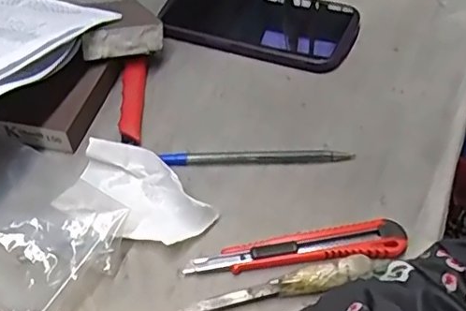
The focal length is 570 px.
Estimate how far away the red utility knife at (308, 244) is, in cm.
36.3
